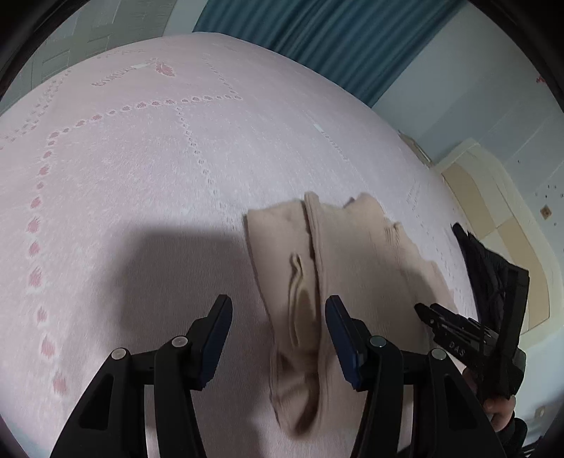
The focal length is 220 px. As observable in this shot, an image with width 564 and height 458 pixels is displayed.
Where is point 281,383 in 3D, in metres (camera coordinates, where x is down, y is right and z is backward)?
(0.108, 0.002, -0.143)

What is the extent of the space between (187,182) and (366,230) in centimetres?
23.3

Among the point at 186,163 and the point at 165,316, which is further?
the point at 186,163

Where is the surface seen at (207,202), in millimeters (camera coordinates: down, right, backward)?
(-40, -70, -200)

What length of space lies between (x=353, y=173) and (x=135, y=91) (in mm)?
440

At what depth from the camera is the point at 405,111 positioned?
1724 millimetres

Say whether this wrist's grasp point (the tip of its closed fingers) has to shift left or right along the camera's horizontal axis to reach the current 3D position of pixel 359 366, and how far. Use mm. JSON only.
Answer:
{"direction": "right", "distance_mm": 29}

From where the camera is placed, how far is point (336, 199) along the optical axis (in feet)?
1.032

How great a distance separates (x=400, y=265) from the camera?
29.3cm

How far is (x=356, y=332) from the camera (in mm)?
80

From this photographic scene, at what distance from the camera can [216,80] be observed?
1.194ft

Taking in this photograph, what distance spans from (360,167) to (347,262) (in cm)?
31.7

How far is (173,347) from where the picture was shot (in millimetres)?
68

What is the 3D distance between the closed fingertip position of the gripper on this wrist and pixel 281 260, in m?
0.054

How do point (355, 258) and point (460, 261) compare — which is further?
point (460, 261)

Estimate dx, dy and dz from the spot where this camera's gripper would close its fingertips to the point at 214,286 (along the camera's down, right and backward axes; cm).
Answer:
(-0.1, -5.1, -3.3)

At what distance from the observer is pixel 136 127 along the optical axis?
20.2 centimetres

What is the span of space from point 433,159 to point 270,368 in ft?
8.132

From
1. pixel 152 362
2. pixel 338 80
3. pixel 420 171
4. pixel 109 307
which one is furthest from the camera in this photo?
pixel 338 80

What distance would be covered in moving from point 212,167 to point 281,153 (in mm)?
122

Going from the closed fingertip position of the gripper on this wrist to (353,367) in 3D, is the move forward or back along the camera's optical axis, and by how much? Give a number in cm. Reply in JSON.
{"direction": "back", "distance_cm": 6.5}

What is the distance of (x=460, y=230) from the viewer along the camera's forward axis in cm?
69.1

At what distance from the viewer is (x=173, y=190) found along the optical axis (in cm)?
18.7

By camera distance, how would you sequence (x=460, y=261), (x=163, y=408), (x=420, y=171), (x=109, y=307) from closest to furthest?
(x=163, y=408)
(x=109, y=307)
(x=460, y=261)
(x=420, y=171)

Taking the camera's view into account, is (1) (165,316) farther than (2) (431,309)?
No

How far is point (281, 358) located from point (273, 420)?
0.055 metres

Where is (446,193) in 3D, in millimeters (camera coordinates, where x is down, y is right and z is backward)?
(-366, 1215, -1199)
